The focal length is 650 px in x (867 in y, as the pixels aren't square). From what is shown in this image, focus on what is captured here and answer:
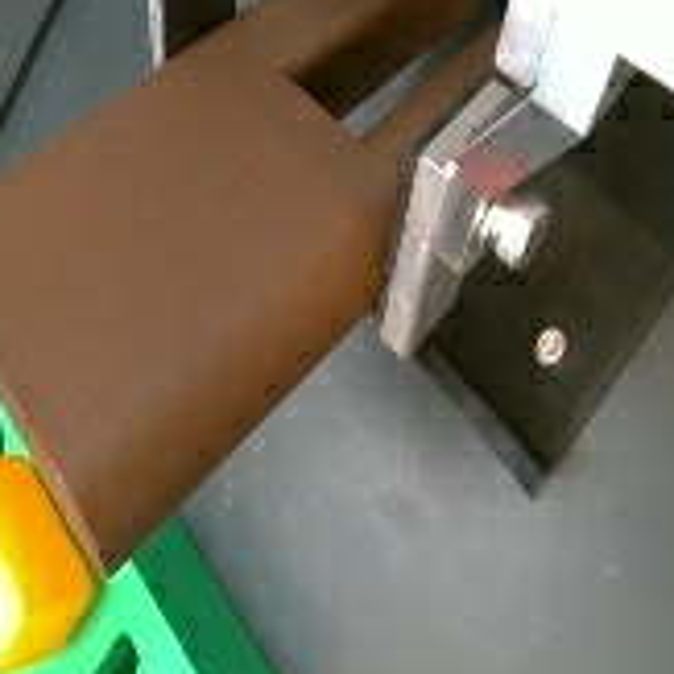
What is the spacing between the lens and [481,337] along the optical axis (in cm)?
26.8

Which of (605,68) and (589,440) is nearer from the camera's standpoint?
(605,68)

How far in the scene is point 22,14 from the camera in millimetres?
357

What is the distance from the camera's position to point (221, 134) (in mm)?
143

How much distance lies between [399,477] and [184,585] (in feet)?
0.33

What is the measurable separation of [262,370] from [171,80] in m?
0.06

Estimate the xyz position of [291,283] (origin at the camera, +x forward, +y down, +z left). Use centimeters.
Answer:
(12.8, -0.8, 0.9)

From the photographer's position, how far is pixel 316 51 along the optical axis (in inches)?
6.47

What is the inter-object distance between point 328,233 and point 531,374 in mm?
151

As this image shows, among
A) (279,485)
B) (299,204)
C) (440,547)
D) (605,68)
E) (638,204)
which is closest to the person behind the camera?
(605,68)

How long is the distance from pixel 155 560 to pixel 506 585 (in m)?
0.15

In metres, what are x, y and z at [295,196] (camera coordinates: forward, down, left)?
(0.136, -0.022, 0.009)

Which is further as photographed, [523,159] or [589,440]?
[589,440]

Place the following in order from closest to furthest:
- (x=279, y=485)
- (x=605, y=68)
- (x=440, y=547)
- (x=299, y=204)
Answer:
1. (x=605, y=68)
2. (x=299, y=204)
3. (x=440, y=547)
4. (x=279, y=485)

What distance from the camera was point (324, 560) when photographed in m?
0.29

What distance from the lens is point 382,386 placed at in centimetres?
28.8

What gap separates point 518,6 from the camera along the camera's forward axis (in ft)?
0.36

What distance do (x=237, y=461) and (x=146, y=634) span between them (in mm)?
74

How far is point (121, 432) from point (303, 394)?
194 millimetres

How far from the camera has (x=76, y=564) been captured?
0.26m

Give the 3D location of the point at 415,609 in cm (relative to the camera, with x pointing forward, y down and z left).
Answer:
(27.7, 8.5, -3.2)

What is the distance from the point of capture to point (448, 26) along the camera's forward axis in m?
0.20

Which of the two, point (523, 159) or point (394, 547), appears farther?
point (394, 547)
